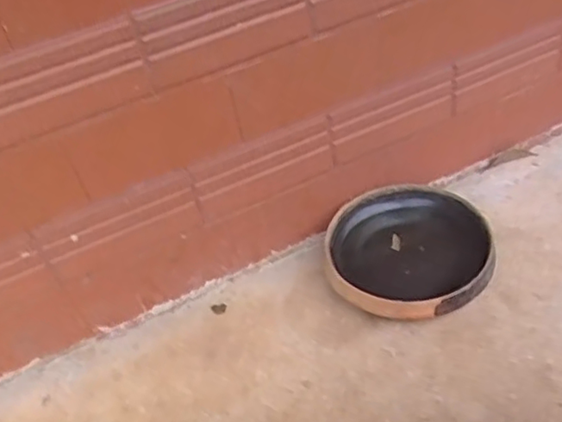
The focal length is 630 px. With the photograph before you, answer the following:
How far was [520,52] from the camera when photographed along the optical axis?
93.0 centimetres

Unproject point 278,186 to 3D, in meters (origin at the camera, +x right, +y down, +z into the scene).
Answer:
(-0.003, -0.033, 0.872)

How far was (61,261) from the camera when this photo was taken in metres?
0.783

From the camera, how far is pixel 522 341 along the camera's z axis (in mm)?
771

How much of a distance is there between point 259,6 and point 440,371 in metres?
0.476

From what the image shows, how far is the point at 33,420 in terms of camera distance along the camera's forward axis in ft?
2.575

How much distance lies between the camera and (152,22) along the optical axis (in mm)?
679

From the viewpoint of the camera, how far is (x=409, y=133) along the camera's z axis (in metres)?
0.918

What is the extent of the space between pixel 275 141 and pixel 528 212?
0.399 meters

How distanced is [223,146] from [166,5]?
0.187 meters

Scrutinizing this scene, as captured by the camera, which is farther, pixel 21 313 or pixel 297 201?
pixel 297 201

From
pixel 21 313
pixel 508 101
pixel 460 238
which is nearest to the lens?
pixel 21 313

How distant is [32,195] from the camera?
72.8 cm

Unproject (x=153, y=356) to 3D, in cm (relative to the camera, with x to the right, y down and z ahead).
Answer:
(-16.9, 19.3, 83.8)

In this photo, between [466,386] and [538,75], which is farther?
[538,75]

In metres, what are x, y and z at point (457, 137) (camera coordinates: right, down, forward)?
(0.269, -0.112, 0.965)

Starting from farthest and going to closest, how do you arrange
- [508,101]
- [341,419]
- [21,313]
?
1. [508,101]
2. [21,313]
3. [341,419]

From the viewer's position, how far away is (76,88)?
0.682 m

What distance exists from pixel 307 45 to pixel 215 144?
16.3cm

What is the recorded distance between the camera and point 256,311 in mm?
864

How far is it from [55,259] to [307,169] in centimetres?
34.6

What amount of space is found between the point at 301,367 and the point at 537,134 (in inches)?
22.60

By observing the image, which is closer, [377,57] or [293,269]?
[377,57]
